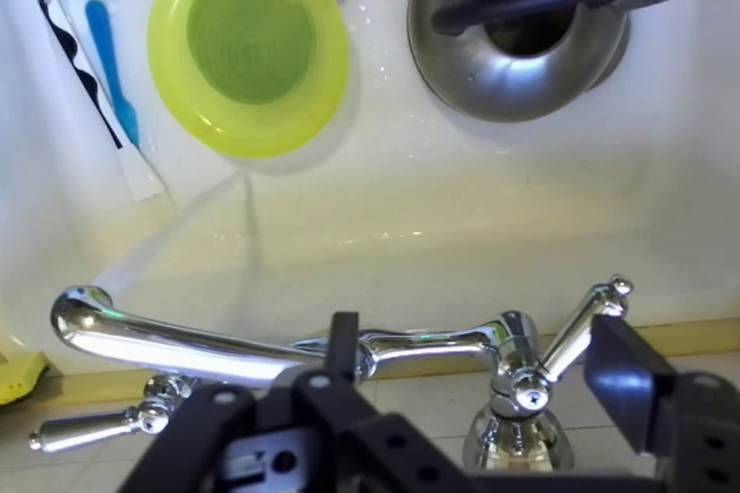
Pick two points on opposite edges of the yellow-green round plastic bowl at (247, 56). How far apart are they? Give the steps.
Actual size: about 18.2 cm
Edge pixels: (153, 79), (346, 79)
Apparent size = 346 - 153 = 193 px
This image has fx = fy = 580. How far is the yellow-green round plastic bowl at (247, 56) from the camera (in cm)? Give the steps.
Distance = focal length * actual size / apparent size = 580 * 18.2 / 193 = 54.7 cm
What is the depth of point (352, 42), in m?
0.563
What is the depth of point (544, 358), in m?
0.308
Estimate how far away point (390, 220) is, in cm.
63.1
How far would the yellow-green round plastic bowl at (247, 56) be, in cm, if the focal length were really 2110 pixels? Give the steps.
Distance = focal length * actual size / apparent size = 2110 * 18.2 / 193 = 199.0 cm
